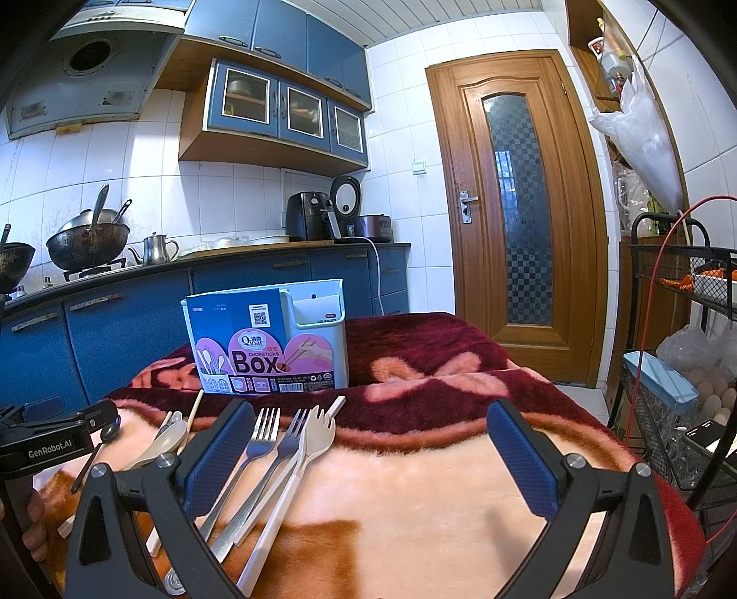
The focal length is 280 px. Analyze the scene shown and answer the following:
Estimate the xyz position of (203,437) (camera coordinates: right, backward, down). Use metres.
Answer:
(-0.054, -0.075, 0.038)

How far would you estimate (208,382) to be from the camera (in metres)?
0.295

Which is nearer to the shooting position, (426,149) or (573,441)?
(573,441)

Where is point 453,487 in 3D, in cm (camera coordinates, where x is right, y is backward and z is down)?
(4.9, -14.0, 9.8)

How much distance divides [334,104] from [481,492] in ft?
5.901

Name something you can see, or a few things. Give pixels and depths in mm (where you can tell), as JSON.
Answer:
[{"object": "wooden door", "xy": [511, 203], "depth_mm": 1217}, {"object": "beige spork", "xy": [315, 435], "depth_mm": 200}, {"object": "metal forks", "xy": [258, 442]}, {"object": "black wire rack", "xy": [681, 368]}]

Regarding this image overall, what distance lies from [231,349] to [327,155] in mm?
1387

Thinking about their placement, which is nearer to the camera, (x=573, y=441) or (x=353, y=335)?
(x=573, y=441)

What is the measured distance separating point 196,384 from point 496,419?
1.284 ft

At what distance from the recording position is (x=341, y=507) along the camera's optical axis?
13.4 cm

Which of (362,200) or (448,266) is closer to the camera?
(448,266)

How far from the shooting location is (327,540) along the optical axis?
110mm

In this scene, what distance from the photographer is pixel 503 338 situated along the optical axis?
1.402m

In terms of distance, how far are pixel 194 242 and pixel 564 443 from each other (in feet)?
4.495

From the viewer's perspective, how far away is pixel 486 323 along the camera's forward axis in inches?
56.57

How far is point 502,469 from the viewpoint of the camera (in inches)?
5.73

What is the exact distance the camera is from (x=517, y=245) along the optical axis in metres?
1.260

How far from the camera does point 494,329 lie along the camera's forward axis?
1417 mm
